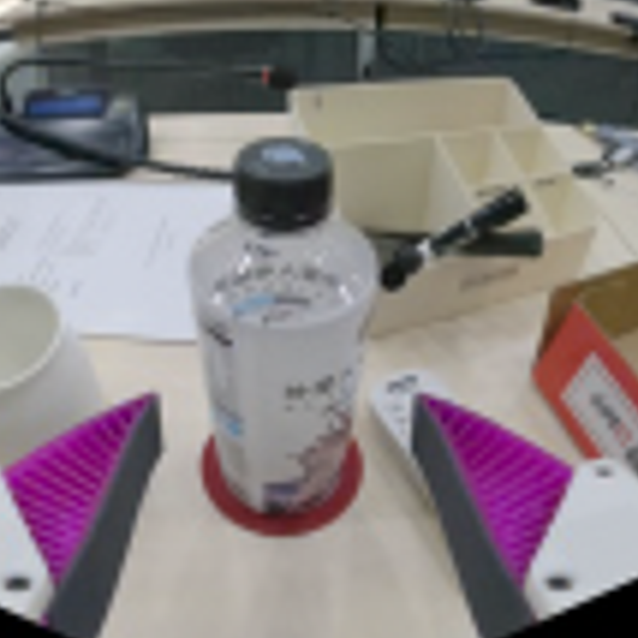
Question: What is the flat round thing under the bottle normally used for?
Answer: It is a coaster, used to protect a table from drinks placed on it.

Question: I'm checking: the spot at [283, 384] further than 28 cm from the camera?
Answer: No.

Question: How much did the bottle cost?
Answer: Can't tell from the photo

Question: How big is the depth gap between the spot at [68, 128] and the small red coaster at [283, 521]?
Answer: 24.2 cm.

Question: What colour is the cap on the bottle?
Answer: Black

